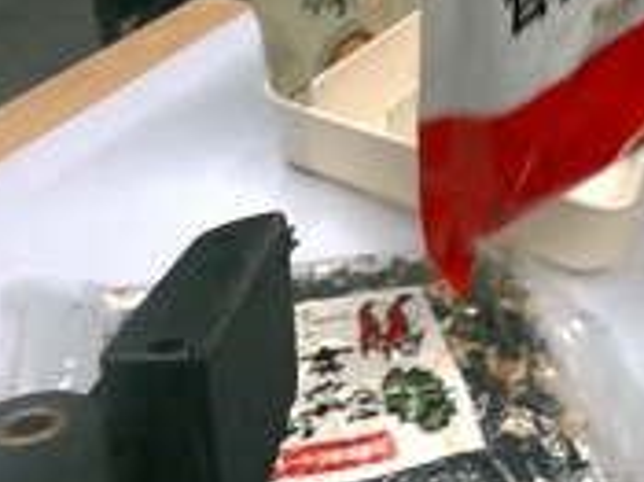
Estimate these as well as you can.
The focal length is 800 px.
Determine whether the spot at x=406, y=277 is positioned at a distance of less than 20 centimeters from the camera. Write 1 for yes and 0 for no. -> 0
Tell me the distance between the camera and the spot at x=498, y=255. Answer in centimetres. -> About 41.4 centimeters.
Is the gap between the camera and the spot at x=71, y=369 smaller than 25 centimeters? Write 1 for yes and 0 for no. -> 0
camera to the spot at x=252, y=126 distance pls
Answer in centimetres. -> About 53.8 centimeters.
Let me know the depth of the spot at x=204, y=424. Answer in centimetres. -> About 7.8 centimeters.
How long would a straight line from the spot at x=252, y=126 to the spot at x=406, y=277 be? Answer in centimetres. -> About 19.4 centimeters.
